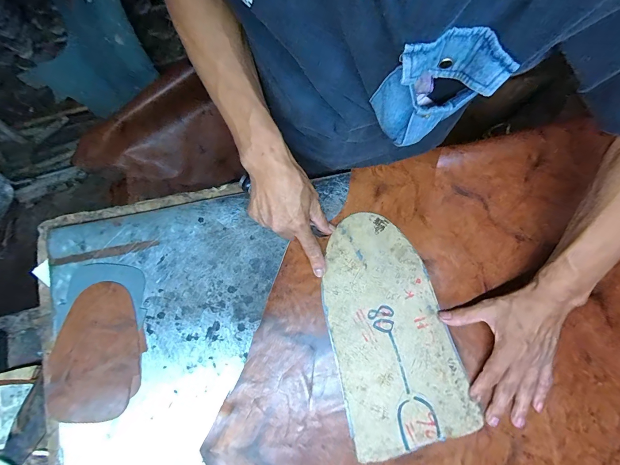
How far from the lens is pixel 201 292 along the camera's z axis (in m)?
0.41

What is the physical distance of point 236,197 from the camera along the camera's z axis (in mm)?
441

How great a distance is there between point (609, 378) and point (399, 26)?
0.49 metres

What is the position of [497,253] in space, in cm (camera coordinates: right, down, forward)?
(26.1, 3.0, 42.1)

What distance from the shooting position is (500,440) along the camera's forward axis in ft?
1.21

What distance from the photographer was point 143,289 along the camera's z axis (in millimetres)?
407

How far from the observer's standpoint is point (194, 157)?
1381 mm

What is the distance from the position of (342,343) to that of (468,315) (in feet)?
0.55

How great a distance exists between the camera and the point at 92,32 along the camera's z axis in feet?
3.60

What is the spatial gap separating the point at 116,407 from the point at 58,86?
1527 millimetres

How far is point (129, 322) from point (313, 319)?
24.1 cm

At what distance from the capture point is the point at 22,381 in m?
0.39

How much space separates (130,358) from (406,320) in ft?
1.18

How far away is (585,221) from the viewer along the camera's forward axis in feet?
1.07

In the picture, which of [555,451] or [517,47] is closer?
[517,47]

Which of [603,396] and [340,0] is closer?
[340,0]

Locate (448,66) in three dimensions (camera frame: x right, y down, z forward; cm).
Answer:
(10.7, -12.9, 23.6)

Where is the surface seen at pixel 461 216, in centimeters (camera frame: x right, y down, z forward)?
(22.0, -2.3, 43.8)

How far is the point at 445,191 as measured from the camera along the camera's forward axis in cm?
44.8

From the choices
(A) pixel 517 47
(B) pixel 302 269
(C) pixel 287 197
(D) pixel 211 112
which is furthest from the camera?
(D) pixel 211 112

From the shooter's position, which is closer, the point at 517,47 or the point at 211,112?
the point at 517,47

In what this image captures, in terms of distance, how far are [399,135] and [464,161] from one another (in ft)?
0.74

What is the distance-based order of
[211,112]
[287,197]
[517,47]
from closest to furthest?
[517,47], [287,197], [211,112]
